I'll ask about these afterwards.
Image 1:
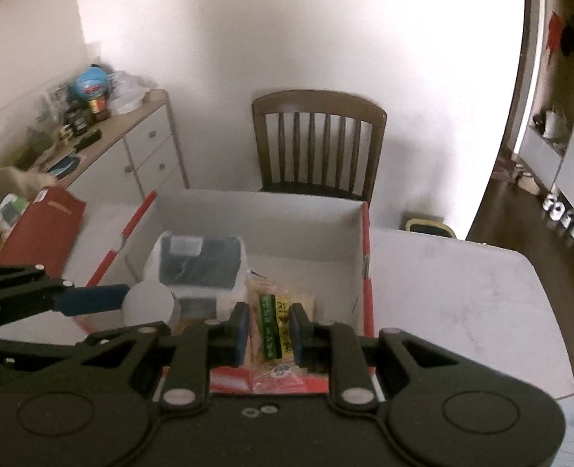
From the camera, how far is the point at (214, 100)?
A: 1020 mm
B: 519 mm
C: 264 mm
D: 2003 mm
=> A: 1020 mm
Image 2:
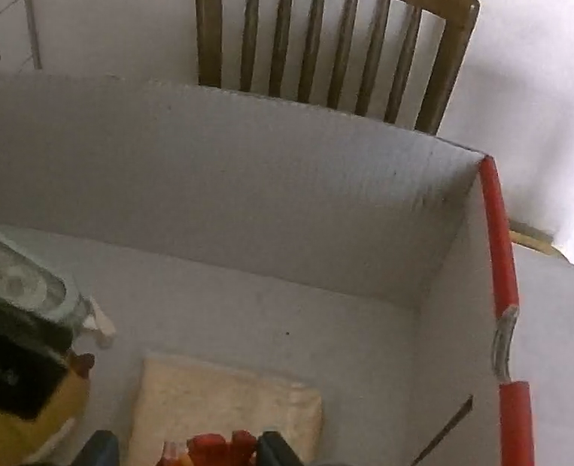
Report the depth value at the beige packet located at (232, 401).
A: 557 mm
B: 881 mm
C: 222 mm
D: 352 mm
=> C: 222 mm
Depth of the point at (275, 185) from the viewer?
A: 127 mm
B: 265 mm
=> B: 265 mm
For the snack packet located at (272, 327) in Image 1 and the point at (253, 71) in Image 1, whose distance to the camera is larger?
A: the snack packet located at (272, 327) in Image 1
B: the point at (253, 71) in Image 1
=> B: the point at (253, 71) in Image 1
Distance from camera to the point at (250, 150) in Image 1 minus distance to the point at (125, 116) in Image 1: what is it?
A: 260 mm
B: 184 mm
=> A: 260 mm
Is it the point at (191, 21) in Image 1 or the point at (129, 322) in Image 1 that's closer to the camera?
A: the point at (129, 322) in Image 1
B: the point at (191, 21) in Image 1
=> A: the point at (129, 322) in Image 1
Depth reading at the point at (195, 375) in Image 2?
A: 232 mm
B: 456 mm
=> A: 232 mm
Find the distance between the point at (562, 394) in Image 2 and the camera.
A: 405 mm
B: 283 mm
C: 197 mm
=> B: 283 mm
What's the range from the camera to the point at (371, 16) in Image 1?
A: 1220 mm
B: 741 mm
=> B: 741 mm
